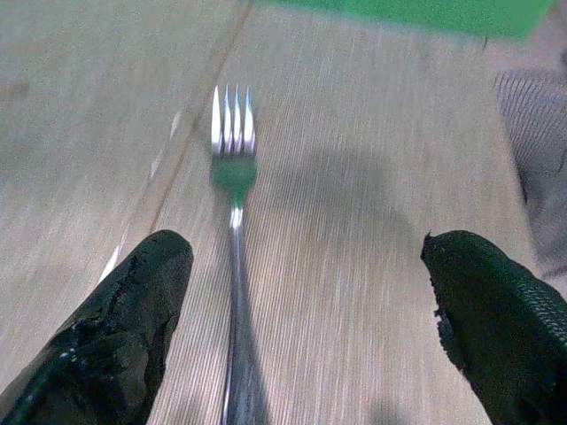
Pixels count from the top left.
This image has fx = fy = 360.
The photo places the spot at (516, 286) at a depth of 6.8 centimetres.
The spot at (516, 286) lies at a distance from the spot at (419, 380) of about 10.1 centimetres.
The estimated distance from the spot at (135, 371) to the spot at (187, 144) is 15.7 centimetres.
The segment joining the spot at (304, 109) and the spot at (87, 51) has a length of 15.2 centimetres.
